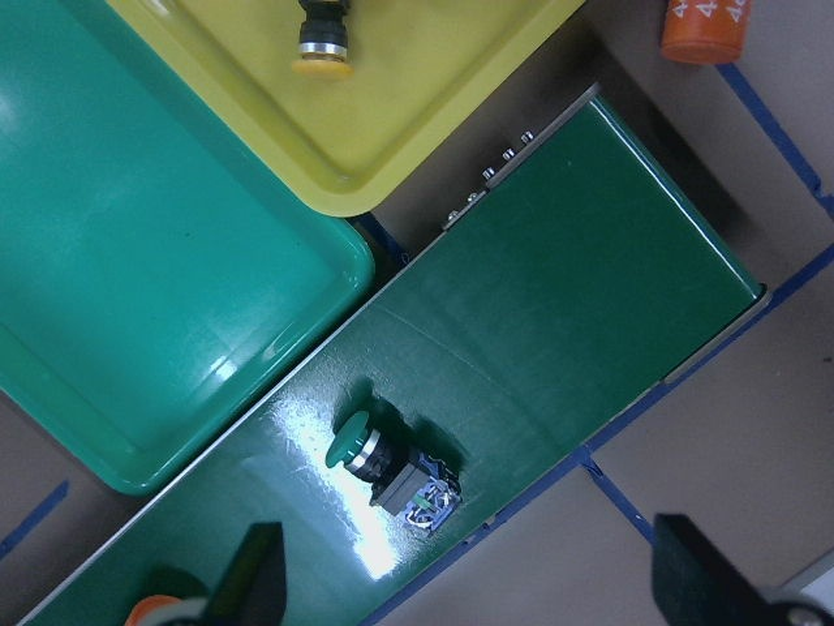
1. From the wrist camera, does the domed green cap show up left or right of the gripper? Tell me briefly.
I'd say left.
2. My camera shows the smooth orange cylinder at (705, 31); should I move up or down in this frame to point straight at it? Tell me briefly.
Up, toward the smooth orange cylinder at (705, 31).
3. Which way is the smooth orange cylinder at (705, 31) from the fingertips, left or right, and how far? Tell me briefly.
It comes to 14.2 cm to the right.
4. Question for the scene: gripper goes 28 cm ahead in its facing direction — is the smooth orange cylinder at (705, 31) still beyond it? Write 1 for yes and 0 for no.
0
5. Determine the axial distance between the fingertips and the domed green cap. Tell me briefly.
17.4 cm.
